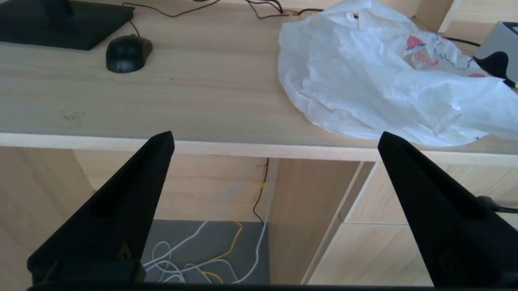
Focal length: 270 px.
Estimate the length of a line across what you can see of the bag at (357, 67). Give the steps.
Physical span: about 25.6 cm
Endpoints: (278, 59), (504, 84)
Span in the image = sqrt((504 - 278)^2 + (84 - 59)^2) = 227 px
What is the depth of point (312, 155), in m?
0.258
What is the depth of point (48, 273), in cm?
6.1
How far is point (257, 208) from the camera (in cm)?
110.3
